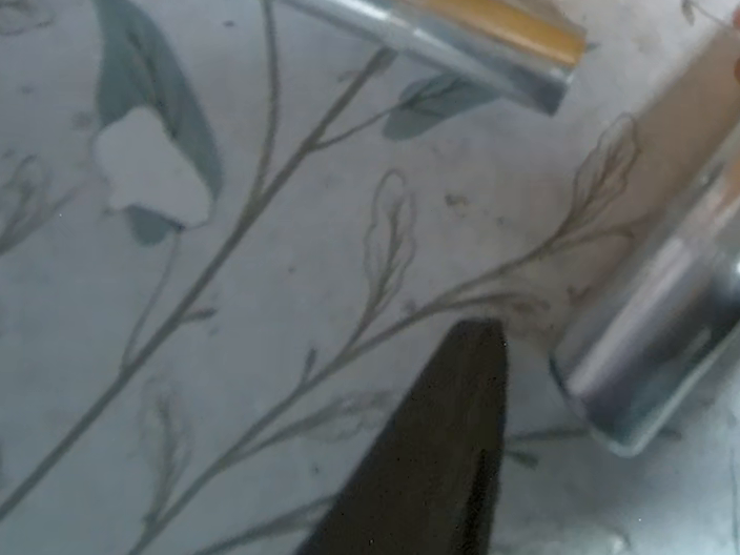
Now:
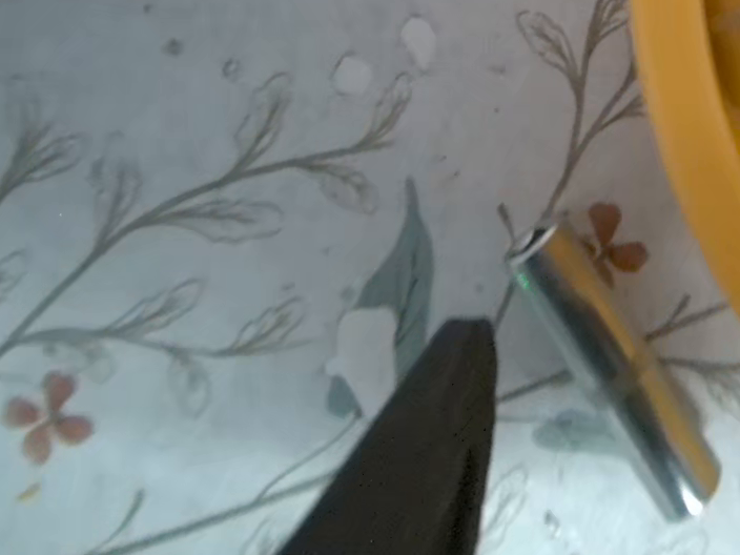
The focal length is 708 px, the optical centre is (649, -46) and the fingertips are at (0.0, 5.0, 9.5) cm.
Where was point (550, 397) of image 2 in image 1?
[380, 83]
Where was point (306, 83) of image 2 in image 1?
out of view
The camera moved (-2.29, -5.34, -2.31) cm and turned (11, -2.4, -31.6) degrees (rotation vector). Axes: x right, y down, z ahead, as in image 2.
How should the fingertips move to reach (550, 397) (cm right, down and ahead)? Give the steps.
Same point in image 1: (380, 83)
Lens distortion: small
With the camera's turn undone = (380, 83) rotated by (-11, 2.4, 31.6) degrees = (339, 61)
Parallax in y = 61 - 397 = -336 px
Pixels from centre = 61 - (-46) = 107 px
Depth = (focal length · move down - pixels from centre · move ahead) / parallax = (708 · (-5.34) - 107 · (-2.31)) / (-336) = (-3780.72 - (-247.17)) / (-336) = -3533.55 / (-336) = 10.5 cm
Right of the camera ≈ -1.4 cm
Down from the camera ≈ 6.2 cm
From the fingertips = (right, down, depth) - fingertips = (-1.4, 6.2, 10.5) - (0.0, 5.0, 9.5) = (-1.4, 1.2, 1.0) cm
Is that point where the fingertips would close? maybe
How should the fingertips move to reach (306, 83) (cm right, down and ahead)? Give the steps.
Same point in image 1: out of view, so can't triangulate
Estimated depth ≈ 11.4 cm
Right of the camera ≈ -5.5 cm
Down from the camera ≈ 1.9 cm
From the fingertips = (right, down, depth) - fingertips = (-5.5, 1.9, 11.4) - (0.0, 5.0, 9.5) = (-5.5, -3.1, 1.9) cm
Is that point where the fingertips would close? no
